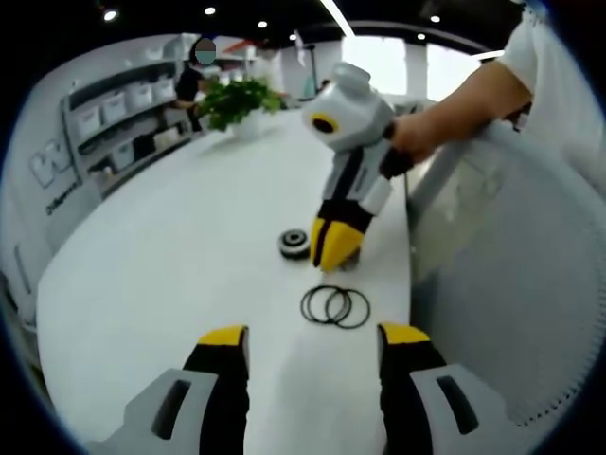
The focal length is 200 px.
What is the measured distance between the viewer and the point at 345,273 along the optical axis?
21.8 cm

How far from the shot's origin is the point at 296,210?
318 mm

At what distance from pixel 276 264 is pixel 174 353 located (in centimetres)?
16.2

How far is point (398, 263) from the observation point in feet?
0.719

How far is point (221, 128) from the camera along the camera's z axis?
2.346 feet

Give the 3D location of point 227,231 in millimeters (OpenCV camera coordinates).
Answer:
(-125, 0, 295)

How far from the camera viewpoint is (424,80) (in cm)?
288.0

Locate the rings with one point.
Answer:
(336, 305)

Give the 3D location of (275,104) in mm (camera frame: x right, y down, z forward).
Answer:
(-144, -549, 735)

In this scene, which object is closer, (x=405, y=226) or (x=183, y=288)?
(x=183, y=288)

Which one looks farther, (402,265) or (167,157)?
(167,157)

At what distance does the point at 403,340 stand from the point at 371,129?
6.38 inches

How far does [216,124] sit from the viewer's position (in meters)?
0.700

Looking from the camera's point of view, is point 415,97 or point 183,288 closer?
point 183,288

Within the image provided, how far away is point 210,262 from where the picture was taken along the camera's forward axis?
0.248 meters

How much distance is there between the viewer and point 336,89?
5.74 inches

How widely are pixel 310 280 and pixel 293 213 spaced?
0.130 metres

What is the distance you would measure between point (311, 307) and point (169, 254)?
0.243 m
